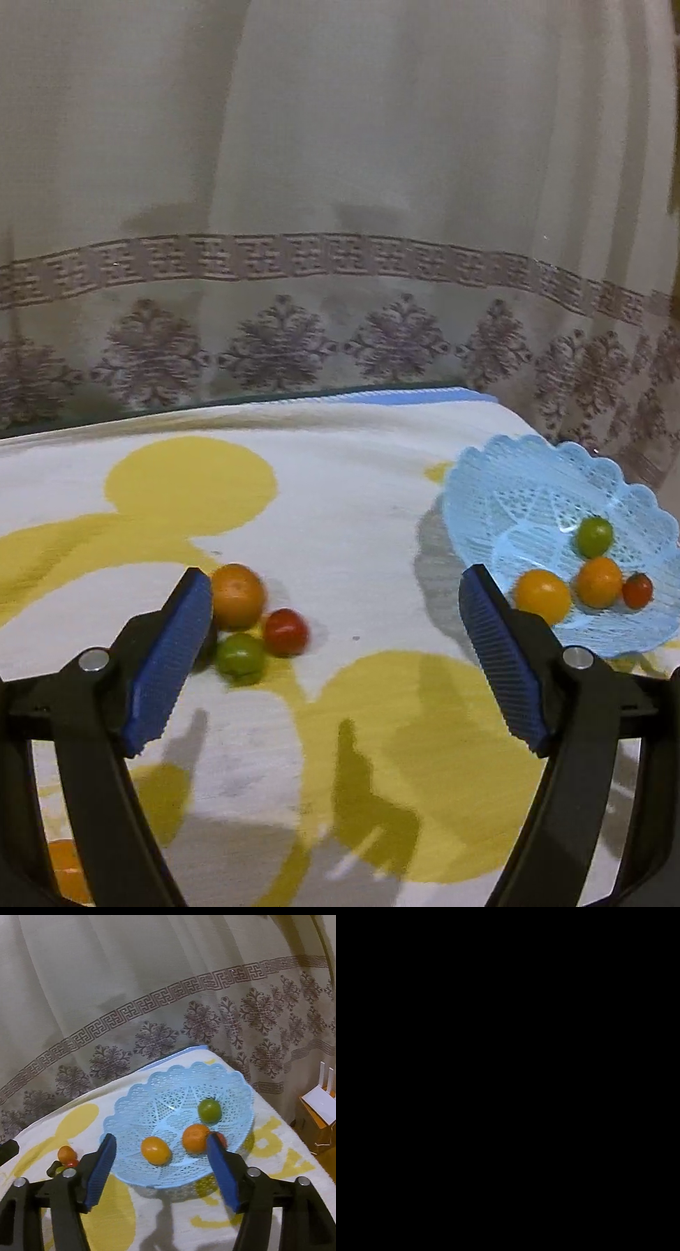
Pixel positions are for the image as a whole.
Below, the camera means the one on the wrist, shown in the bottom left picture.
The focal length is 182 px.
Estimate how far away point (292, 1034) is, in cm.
56.0
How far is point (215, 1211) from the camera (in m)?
0.153
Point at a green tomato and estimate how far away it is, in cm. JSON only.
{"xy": [209, 1110], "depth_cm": 23.8}
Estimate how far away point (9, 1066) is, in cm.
46.1
